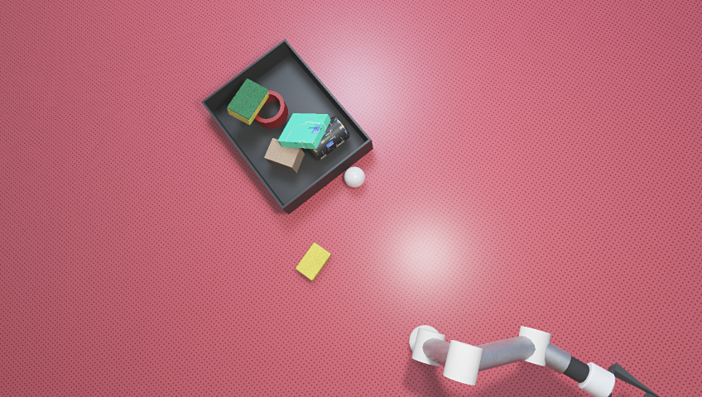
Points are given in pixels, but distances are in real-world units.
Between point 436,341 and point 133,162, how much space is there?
3.299 ft

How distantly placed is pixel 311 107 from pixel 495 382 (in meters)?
0.884

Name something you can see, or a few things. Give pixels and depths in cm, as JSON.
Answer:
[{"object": "can", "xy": [331, 138], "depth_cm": 126.9}, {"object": "sponge", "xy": [247, 101], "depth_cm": 128.6}, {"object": "box", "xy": [284, 156], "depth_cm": 127.9}]

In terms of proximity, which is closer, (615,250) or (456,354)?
(456,354)

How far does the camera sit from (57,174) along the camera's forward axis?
140.9 centimetres

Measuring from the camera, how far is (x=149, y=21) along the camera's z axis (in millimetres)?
1497

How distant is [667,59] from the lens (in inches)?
50.90

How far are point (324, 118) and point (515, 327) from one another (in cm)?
72.7

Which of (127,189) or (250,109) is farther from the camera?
(127,189)

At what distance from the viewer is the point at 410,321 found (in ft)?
3.969

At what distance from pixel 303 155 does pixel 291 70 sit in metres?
0.273

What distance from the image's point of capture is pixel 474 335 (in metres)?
1.186

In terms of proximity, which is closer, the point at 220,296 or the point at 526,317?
the point at 526,317

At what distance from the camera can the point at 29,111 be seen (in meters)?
1.469

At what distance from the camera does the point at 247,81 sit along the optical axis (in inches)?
51.33

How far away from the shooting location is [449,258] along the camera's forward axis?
4.050 feet

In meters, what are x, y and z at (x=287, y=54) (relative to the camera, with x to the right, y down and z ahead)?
(-0.189, -0.432, 1.405)

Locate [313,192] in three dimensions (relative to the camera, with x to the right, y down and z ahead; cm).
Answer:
(-10.3, -1.7, 128.8)
